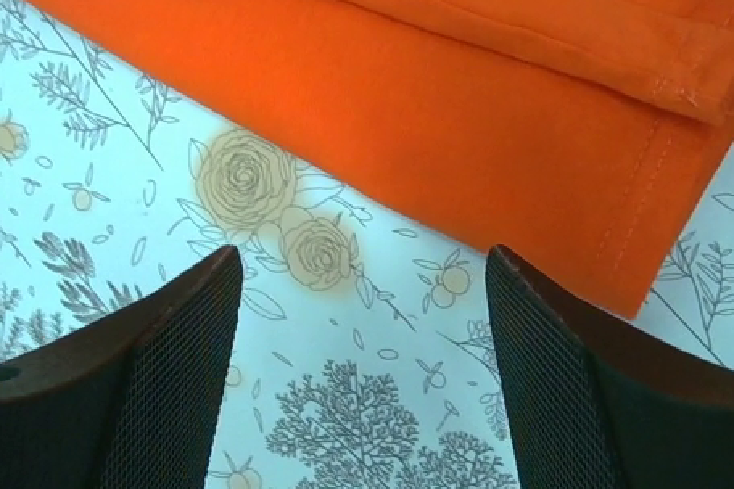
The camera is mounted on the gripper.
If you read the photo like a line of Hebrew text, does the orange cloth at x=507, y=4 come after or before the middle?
before

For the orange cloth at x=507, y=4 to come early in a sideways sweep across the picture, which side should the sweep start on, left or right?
right

